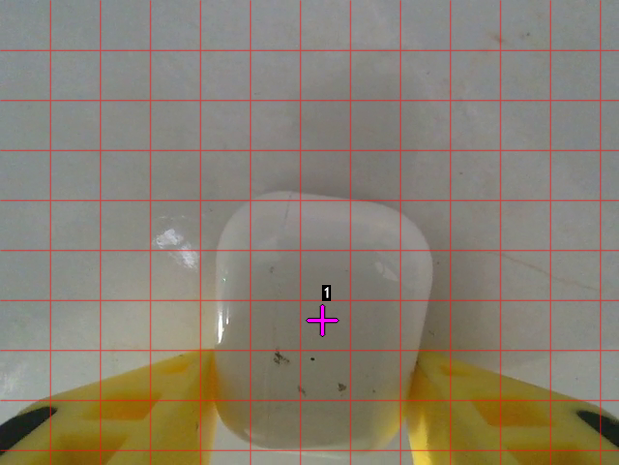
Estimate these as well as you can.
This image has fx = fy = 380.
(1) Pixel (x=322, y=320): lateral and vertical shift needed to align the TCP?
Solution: Right: 0.1 inches and up: 0.9 inches
